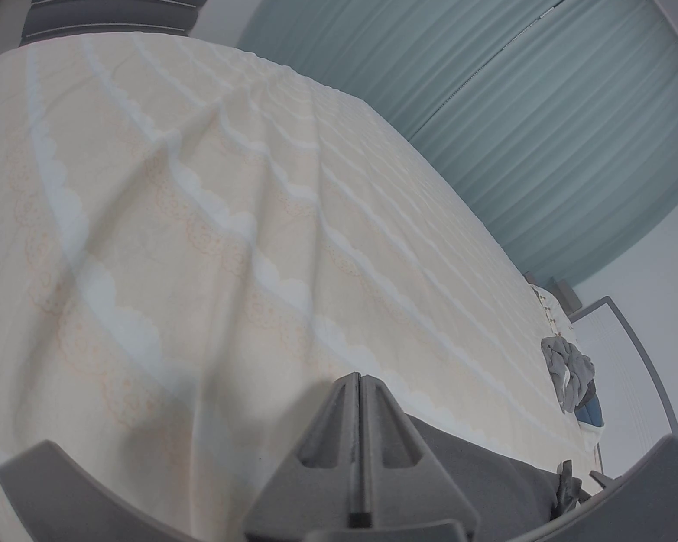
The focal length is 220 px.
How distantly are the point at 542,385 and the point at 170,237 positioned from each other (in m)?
0.63

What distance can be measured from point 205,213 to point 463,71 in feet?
5.23

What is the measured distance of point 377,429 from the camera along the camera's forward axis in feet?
0.20

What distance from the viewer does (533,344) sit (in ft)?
1.42

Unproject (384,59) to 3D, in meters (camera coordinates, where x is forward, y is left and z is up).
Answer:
(1.037, -0.254, 1.305)

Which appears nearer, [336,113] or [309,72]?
[336,113]

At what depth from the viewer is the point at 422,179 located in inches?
22.38

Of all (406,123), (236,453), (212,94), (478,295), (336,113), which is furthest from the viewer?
(406,123)

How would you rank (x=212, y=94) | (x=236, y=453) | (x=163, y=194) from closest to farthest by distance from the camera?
(x=236, y=453) → (x=163, y=194) → (x=212, y=94)

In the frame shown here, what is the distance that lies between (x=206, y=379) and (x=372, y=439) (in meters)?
0.07

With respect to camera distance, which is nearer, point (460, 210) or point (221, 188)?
point (221, 188)

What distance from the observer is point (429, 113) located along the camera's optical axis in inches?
44.23

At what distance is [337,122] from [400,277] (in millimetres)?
345

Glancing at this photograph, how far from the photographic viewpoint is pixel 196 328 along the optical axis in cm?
8.7

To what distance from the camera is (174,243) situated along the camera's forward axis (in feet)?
0.33

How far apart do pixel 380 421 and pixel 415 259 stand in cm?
20.9

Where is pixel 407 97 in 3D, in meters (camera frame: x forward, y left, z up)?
(1.120, -0.407, 1.069)

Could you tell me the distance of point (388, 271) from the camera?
202mm

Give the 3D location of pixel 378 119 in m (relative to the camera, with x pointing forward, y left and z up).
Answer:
(0.827, -0.160, 0.642)

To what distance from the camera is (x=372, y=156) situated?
0.39 m

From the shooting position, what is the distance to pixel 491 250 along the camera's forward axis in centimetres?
69.5

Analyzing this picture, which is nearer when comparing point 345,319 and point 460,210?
point 345,319

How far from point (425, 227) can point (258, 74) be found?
40.2cm
